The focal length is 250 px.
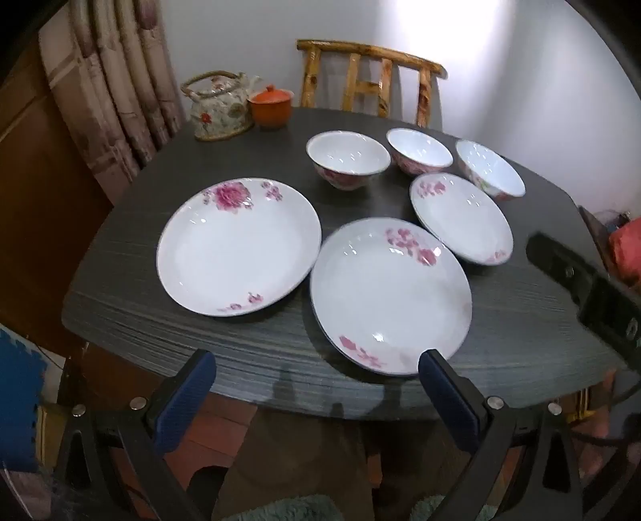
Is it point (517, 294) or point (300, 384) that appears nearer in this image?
point (300, 384)

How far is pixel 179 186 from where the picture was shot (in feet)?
1.111

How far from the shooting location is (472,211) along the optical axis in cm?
32.1

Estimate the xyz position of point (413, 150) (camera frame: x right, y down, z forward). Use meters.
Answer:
(0.170, -0.220, 0.365)

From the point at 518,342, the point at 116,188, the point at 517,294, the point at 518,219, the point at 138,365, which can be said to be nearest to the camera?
the point at 138,365

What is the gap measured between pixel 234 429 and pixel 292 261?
2.004 feet

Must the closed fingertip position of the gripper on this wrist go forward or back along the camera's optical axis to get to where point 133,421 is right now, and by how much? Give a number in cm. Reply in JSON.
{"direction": "back", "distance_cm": 8.1}

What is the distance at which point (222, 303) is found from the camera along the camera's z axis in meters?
0.231

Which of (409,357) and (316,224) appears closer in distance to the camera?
(409,357)

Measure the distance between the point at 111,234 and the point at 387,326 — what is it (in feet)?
1.378

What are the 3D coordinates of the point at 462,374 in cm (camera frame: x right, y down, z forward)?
(15.6, 10.4, 21.2)

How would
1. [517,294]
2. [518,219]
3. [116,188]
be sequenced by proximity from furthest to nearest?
[116,188], [518,219], [517,294]

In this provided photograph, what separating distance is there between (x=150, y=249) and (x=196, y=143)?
27.5 centimetres

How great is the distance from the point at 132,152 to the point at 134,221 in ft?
1.872

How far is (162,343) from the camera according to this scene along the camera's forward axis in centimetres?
21.6

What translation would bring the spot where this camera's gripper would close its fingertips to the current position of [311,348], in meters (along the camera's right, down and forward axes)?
(-0.005, 0.034, 0.095)

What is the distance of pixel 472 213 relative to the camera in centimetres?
32.0

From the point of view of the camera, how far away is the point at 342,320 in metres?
0.229

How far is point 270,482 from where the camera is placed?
166 millimetres

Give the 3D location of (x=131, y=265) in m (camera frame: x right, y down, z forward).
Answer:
(-0.248, -0.015, 0.262)

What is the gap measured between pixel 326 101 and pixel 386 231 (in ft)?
2.088

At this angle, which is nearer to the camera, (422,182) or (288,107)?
(422,182)

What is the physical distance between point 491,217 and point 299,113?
1.488ft

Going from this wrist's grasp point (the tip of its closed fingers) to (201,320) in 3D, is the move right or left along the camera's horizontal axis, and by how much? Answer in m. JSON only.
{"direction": "left", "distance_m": 0.119}

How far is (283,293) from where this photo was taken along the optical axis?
0.735ft

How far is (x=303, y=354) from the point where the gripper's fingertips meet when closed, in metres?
0.100

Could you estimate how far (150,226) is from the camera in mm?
296
